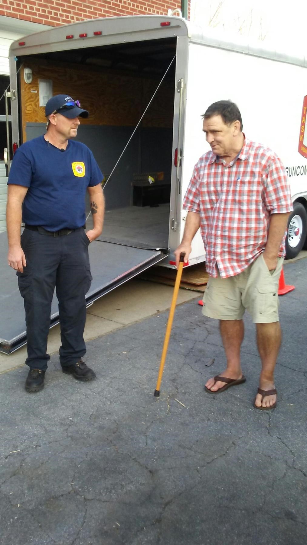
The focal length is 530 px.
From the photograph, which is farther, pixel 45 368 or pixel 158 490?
pixel 45 368

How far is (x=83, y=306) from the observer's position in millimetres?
4083

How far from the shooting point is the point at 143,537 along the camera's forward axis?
255cm

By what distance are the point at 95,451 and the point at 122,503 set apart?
492 millimetres

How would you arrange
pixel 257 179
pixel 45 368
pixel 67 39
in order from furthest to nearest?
pixel 67 39 → pixel 45 368 → pixel 257 179

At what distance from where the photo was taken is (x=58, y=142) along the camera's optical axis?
3745 millimetres

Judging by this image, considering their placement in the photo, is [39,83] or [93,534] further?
[39,83]

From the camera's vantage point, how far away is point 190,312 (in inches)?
229

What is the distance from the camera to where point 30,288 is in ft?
12.5

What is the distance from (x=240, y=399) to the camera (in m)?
3.85

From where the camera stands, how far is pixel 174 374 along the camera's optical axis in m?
4.26

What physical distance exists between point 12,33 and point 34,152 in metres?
5.31

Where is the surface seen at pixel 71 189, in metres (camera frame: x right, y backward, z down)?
(-0.59, -3.79, -0.60)

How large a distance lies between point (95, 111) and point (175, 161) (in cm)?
347

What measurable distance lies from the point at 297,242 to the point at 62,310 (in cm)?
530

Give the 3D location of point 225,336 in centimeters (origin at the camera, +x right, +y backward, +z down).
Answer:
(53, -391, 47)

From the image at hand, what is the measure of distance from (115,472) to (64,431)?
0.56 meters

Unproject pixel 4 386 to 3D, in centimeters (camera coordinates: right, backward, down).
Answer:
(-114, -403, 87)

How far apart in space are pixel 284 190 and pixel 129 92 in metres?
6.41

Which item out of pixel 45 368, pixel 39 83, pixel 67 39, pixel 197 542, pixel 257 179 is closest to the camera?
pixel 197 542

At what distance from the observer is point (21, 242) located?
3.83 metres

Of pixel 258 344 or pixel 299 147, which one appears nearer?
pixel 258 344

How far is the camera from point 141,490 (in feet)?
9.45
